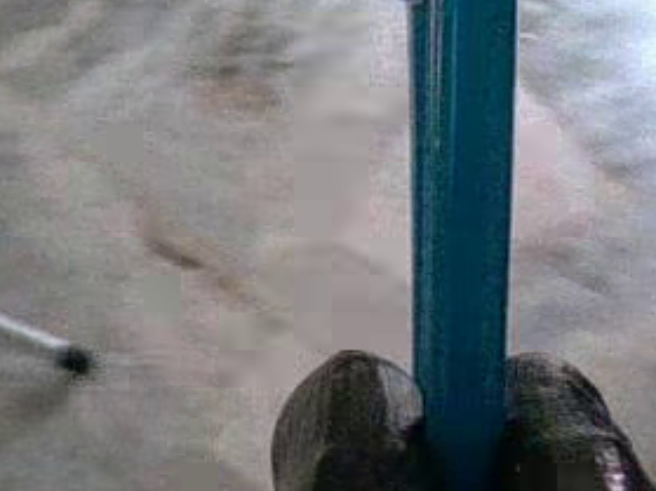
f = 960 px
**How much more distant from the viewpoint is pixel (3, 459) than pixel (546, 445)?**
approx. 78.5 centimeters

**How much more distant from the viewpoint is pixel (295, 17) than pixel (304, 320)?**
approx. 34.1 centimeters

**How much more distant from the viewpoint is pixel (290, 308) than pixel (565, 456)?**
approx. 88.3 centimeters

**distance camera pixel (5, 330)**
approx. 88.5 centimeters

